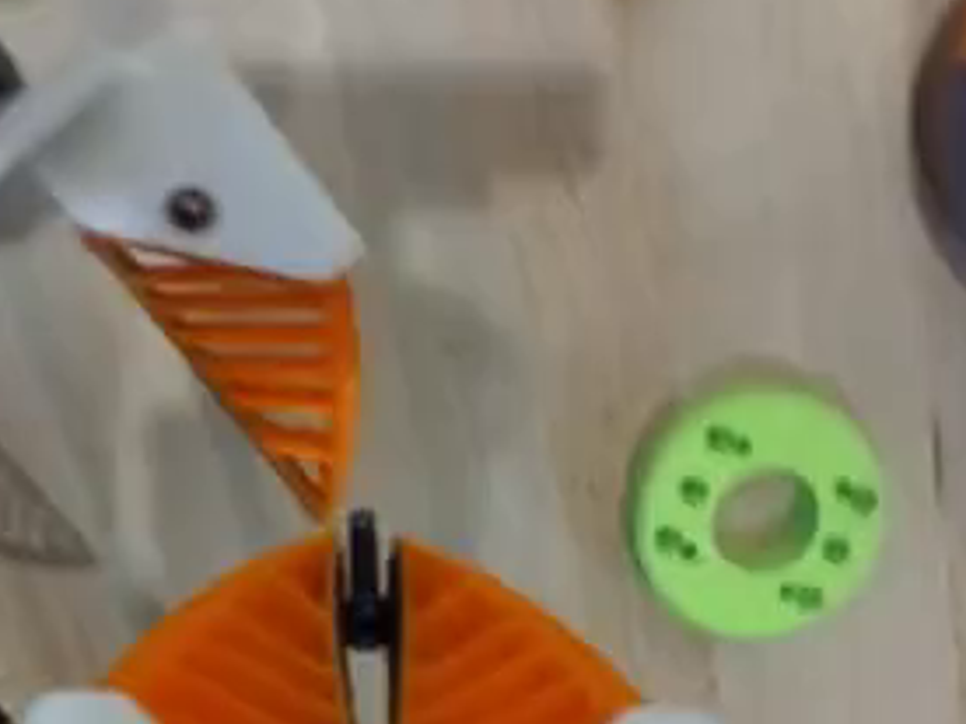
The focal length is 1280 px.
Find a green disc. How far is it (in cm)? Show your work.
Pixel: (747, 578)
Edges: (631, 512), (883, 512)
Apparent span = 883 - 631 = 252 px
Actual span ≈ 8.9 cm
Distance from the camera = focal length × actual span / apparent span = 1280 × 8.9 / 252 = 45.2 cm
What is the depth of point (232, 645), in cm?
17.3
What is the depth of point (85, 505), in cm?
44.0
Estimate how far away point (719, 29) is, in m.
0.41
